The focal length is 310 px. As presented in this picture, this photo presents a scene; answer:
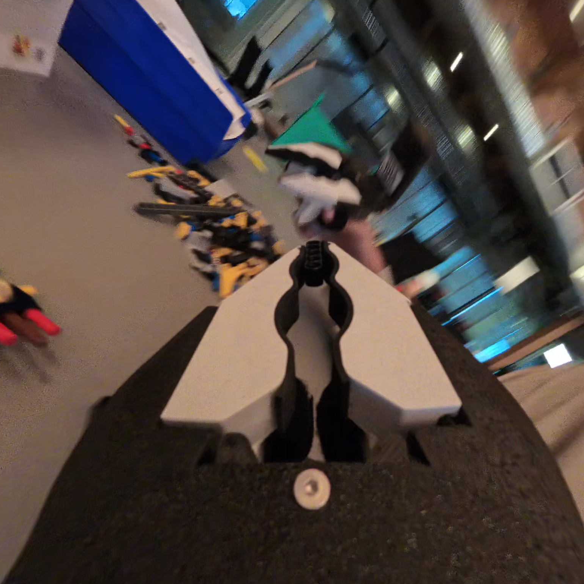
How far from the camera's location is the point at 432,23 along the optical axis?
383.3 centimetres

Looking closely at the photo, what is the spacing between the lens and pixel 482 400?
0.065 meters

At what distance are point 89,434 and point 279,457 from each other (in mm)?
194

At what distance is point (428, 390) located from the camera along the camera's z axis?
2.69 inches

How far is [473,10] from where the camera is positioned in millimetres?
2512

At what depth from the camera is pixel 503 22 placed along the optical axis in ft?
8.406

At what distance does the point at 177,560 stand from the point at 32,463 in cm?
12.6

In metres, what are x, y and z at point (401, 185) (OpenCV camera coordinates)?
(0.135, -0.129, 0.349)

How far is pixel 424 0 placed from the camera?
371.3cm

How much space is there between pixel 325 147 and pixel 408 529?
0.356 meters

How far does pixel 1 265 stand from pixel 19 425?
84 millimetres

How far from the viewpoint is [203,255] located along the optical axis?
0.317 metres

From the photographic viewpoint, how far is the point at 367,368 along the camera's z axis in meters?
0.075

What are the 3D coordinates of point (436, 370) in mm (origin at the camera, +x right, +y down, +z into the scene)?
(36, 19, 73)

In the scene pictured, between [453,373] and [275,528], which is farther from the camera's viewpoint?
[453,373]

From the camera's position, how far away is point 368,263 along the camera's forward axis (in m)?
0.387

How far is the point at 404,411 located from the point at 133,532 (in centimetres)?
5.1

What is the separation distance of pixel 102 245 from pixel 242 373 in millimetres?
203

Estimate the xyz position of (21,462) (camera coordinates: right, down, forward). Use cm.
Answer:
(-10.2, 6.5, 13.2)
